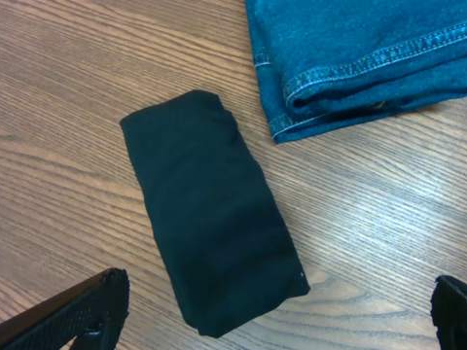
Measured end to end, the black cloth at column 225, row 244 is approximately 186 mm.
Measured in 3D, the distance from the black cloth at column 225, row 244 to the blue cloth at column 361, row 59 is 165 mm.
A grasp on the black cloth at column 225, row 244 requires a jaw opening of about 99 mm.
